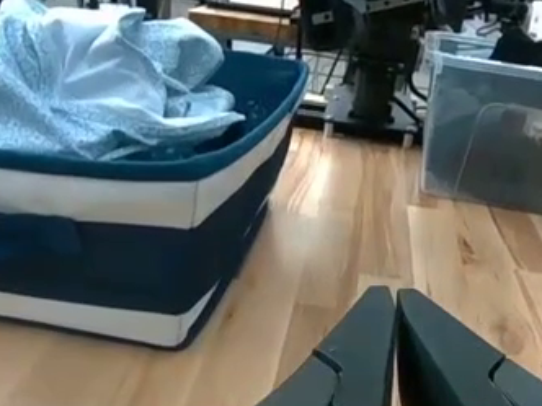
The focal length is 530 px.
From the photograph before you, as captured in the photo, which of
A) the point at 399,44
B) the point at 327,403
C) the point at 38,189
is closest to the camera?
the point at 327,403

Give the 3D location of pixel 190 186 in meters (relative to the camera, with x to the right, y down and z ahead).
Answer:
(-0.035, -0.007, 0.247)

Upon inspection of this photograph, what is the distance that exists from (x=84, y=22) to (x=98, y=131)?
0.07 m

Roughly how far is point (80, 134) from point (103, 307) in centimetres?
10.7

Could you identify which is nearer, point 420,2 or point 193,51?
point 193,51

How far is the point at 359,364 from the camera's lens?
0.228 ft

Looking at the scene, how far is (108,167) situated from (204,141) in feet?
0.44

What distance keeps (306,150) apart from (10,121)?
1.247 ft

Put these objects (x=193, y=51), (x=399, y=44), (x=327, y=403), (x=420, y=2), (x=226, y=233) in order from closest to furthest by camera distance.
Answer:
(x=327, y=403) < (x=226, y=233) < (x=193, y=51) < (x=420, y=2) < (x=399, y=44)

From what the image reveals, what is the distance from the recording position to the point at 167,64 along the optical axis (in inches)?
15.23

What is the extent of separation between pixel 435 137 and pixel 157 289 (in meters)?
0.36

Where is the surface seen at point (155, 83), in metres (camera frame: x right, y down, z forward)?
(-0.074, -0.078, 0.368)

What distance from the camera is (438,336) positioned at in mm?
79

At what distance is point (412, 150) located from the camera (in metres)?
0.69

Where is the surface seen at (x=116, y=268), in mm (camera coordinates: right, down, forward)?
(-77, 34, 284)

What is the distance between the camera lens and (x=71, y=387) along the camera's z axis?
299 millimetres

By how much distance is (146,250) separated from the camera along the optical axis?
274 millimetres

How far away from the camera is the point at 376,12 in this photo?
0.54 meters

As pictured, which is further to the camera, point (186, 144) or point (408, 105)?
point (408, 105)

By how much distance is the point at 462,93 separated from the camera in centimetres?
50.6

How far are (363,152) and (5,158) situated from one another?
19.30 inches

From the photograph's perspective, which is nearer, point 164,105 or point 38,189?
point 38,189

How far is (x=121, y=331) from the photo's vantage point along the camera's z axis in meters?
0.32
